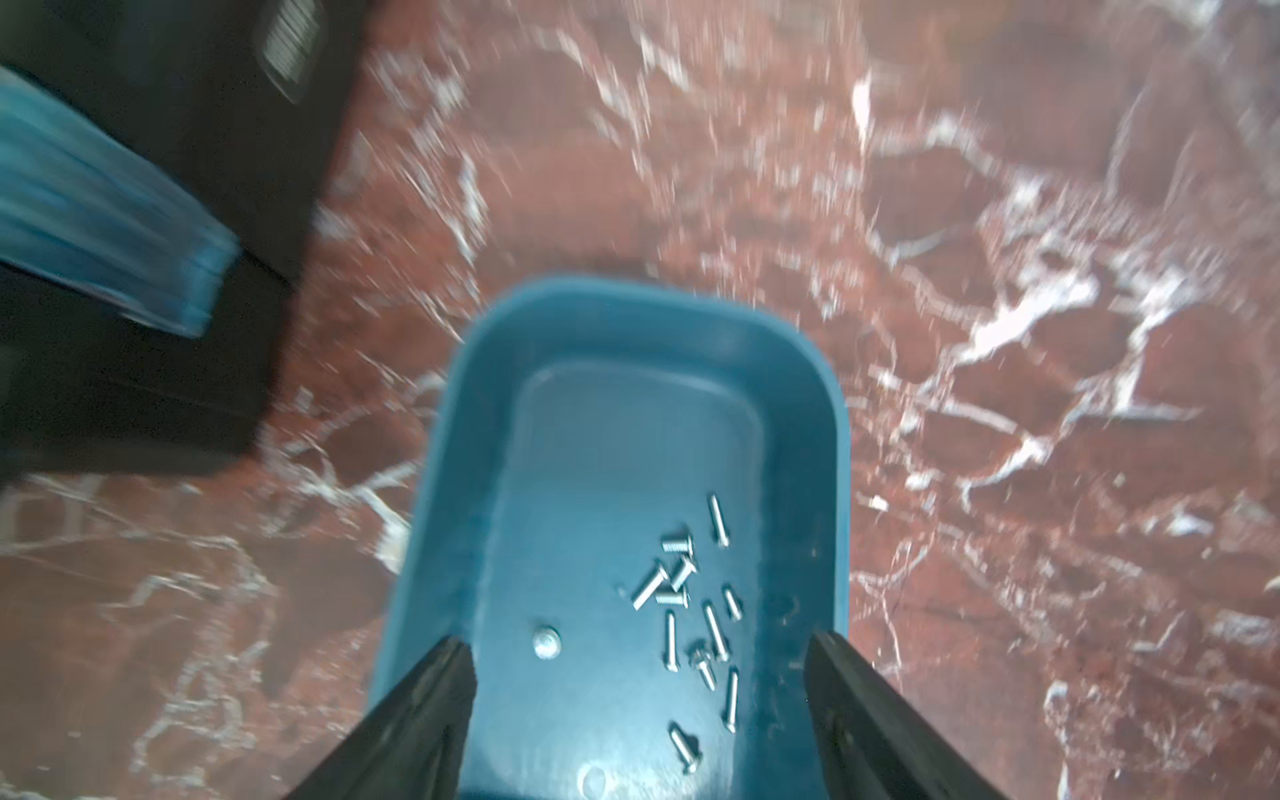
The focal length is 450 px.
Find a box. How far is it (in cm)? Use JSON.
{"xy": [645, 298], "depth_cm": 19.1}
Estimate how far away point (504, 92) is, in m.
0.288
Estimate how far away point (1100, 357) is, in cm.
27.2
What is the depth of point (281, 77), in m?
0.216
